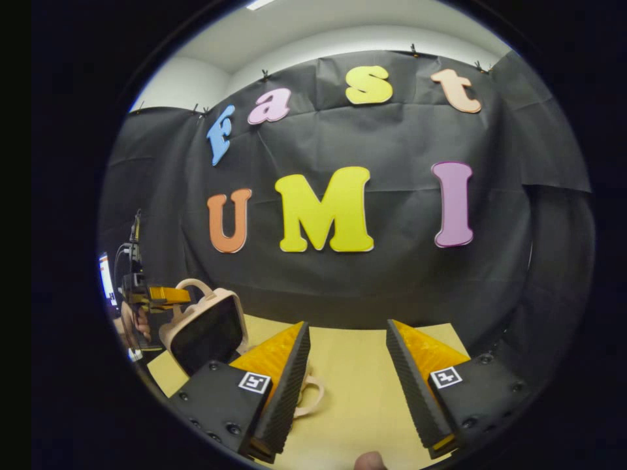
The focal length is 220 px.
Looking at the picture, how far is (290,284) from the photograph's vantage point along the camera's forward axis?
829mm

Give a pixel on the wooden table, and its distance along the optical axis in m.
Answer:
[351, 399], 0.404 m

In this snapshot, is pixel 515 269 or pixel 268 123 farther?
pixel 268 123

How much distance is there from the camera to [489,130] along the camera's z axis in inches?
19.55

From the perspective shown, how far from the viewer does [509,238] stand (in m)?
0.532

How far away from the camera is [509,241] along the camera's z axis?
0.533 m

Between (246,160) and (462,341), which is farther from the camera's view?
(246,160)

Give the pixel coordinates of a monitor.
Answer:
(105,281)

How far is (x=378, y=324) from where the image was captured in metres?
0.728

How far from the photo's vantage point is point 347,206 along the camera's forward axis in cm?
70.8

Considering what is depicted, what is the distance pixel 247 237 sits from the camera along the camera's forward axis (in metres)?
0.903

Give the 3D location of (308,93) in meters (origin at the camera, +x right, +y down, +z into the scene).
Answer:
(-0.049, -0.683, 0.728)

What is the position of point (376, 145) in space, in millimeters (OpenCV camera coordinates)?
(201, -349, 652)

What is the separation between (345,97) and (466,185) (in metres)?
0.574

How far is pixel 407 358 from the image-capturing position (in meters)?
0.084

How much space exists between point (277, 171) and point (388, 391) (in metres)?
0.931

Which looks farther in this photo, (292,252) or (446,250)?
(292,252)

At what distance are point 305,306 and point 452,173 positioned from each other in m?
0.782

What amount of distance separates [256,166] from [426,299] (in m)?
0.894
